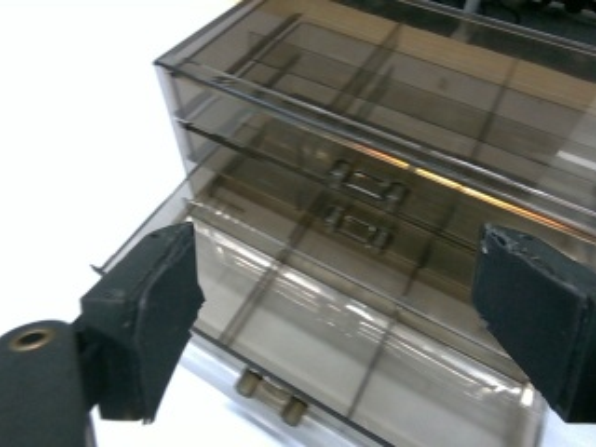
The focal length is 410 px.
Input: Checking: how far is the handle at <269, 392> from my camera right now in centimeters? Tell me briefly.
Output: 19 centimetres or so.
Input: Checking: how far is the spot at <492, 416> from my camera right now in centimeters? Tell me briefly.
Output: 20 centimetres or so.
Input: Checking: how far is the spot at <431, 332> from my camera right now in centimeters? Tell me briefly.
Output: 22 centimetres or so.
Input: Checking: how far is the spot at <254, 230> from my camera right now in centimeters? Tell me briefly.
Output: 26 centimetres or so.
